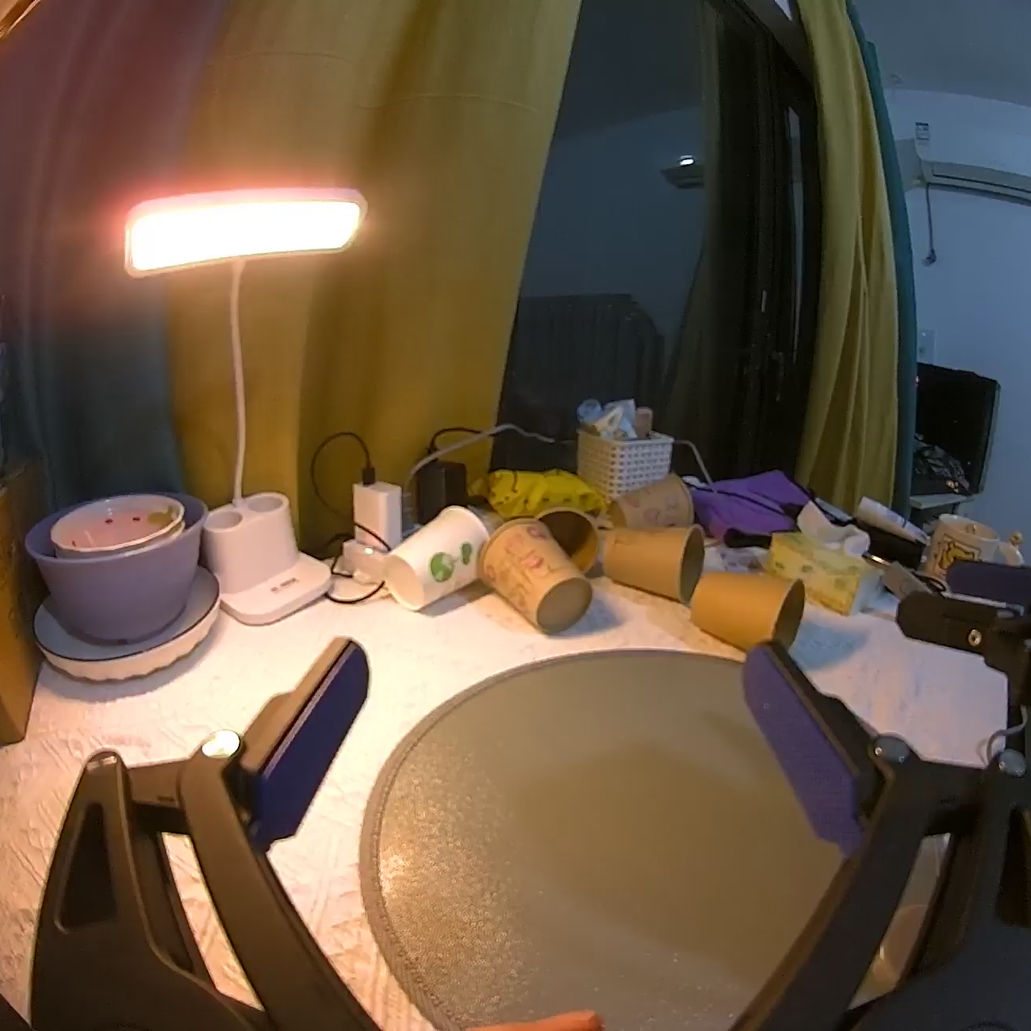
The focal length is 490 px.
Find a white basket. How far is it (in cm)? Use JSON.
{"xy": [615, 467], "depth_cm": 56.2}
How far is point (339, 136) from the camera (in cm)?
30.6
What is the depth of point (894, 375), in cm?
94.9
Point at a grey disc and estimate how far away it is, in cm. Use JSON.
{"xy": [592, 832], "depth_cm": 20.4}
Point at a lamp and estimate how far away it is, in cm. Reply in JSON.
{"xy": [266, 577], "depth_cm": 37.1}
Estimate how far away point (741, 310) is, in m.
1.07
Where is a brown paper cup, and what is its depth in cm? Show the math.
Pixel: (526, 567)
Opposite edges: (494, 533), (579, 618)
Size in the image = √((579 − 494)² + (618 − 533)²) = 120 px
Actual size ≈ 10.0 cm
Depth = focal length × actual size ÷ size in the image = 490 × 10.0 ÷ 120 = 40.8 cm
